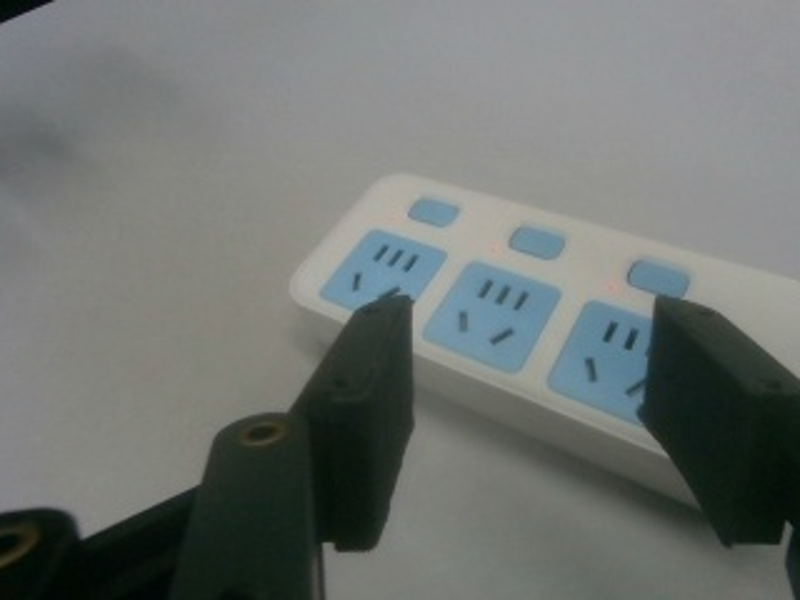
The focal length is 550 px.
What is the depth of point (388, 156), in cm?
27.0
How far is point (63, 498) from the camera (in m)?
0.18
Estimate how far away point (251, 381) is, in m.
0.20
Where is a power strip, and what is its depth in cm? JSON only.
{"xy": [536, 283], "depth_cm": 17.6}
